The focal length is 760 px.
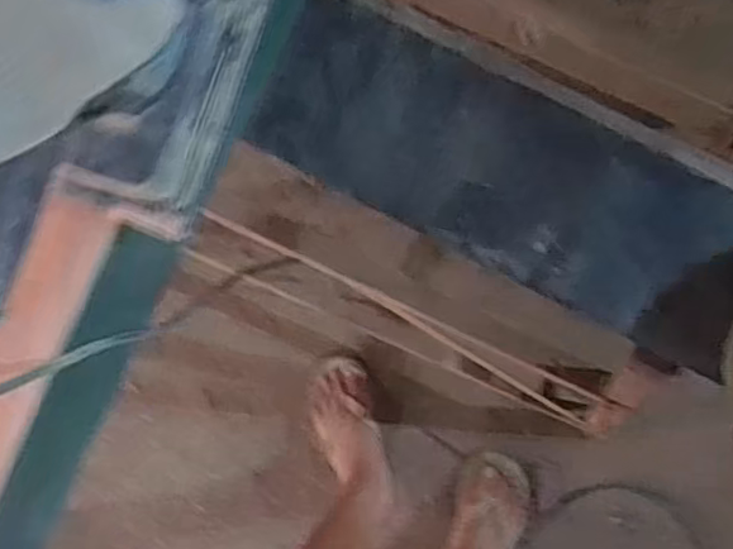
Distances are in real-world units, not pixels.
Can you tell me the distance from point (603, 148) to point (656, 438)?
787mm

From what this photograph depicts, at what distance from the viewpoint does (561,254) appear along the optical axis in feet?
1.837

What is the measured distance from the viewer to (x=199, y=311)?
4.346ft

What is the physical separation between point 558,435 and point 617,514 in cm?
17.6

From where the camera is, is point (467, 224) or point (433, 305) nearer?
point (467, 224)

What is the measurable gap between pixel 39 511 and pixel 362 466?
0.715m

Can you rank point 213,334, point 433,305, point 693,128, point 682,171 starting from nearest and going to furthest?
point 682,171
point 693,128
point 433,305
point 213,334

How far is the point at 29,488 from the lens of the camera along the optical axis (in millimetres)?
540

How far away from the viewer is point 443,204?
570 millimetres

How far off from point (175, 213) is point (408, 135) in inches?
7.97

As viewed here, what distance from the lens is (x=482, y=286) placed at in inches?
44.63

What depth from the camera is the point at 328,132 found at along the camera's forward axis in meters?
0.574

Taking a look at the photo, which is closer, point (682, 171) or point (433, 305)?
point (682, 171)

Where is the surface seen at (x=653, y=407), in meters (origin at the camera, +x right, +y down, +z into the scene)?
(0.441, 0.205, 1.158)

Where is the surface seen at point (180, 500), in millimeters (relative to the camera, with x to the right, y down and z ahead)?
(-333, 405, 1374)

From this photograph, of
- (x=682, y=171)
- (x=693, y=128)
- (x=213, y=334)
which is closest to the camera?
(x=682, y=171)

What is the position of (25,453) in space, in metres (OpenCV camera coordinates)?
(-0.220, 0.116, 0.499)

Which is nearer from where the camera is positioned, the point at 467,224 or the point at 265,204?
the point at 467,224

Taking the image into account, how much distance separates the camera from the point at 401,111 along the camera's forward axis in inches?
22.12

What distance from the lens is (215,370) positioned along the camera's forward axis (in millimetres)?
1339

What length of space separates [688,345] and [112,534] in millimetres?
1201

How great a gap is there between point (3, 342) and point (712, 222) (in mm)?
480

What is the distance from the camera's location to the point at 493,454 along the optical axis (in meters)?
1.275
